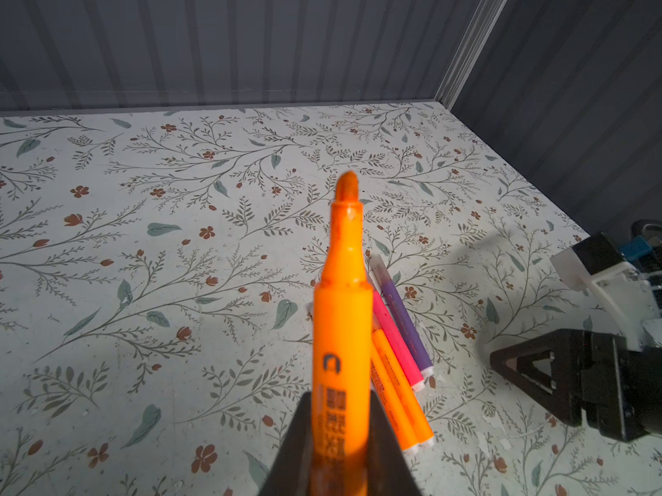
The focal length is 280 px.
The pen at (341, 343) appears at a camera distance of 6.5 cm.
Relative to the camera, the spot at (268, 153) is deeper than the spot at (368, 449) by 35.6 cm.
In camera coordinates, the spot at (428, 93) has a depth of 71.8 cm.
